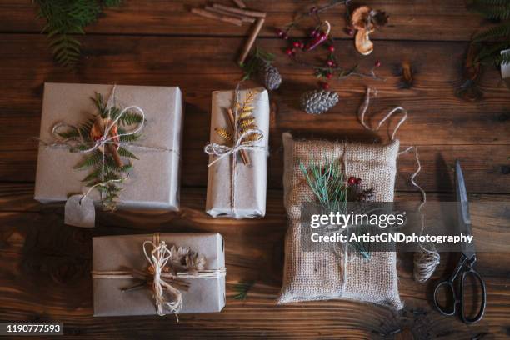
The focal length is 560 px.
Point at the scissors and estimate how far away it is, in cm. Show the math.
Position in the image: (462, 262)
Edge pixels: (457, 160), (462, 320)
Apparent size = √((462 − 457)² + (320 − 160)²) = 160 px
True size ≈ 24.6 cm
Distance from the camera = focal length × true size / apparent size = 560 × 24.6 / 160 = 86.1 cm
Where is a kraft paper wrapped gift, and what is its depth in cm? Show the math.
Position in the image: (152, 157)
Edge pixels: (40, 137), (178, 151)
Apparent size = √((178 − 40)² + (151 − 137)²) = 139 px
True size ≈ 20.6 cm
Distance from the camera = focal length × true size / apparent size = 560 × 20.6 / 139 = 83.0 cm
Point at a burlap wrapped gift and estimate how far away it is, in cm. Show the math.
Position in the image: (323, 263)
Edge pixels: (335, 142), (338, 297)
Apparent size = √((338 − 335)² + (297 − 142)²) = 155 px
True size ≈ 23.2 cm
Distance from the camera = focal length × true size / apparent size = 560 × 23.2 / 155 = 83.8 cm
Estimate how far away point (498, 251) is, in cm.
88.6
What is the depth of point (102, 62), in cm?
93.0
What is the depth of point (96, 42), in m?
0.94
